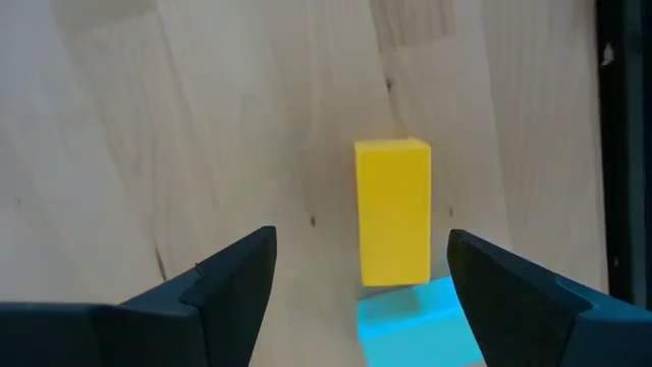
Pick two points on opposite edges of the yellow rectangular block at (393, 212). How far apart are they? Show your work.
Real span ≈ 3.1 cm
Edges: (359, 214), (430, 211)
Apparent span = sqrt((430 - 359)^2 + (214 - 211)^2) = 71 px
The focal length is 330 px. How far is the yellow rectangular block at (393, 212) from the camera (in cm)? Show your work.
Distance from the camera = focal length * real span / apparent span = 330 * 3.1 / 71 = 14.4 cm
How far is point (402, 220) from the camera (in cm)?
14.2
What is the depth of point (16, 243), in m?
0.18
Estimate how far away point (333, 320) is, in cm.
18.9
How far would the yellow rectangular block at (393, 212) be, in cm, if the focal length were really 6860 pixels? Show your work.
Distance from the camera = focal length * real span / apparent span = 6860 * 3.1 / 71 = 299.5 cm
